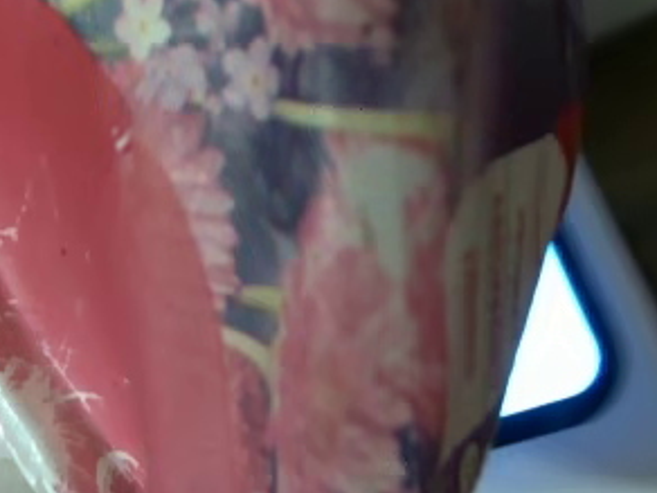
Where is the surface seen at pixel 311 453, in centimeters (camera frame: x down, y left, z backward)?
(1.7, 0.2, -6.1)

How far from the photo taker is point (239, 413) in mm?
62

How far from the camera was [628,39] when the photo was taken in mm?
273

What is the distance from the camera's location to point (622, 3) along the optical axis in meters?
0.262

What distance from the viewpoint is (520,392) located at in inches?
6.92

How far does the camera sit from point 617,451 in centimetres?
16.4

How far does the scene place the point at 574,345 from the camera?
0.563 ft

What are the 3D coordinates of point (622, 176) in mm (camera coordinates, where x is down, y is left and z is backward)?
(-23, -96, -255)

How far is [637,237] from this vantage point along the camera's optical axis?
0.245 meters

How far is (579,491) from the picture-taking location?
16.6cm

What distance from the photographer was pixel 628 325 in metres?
0.166
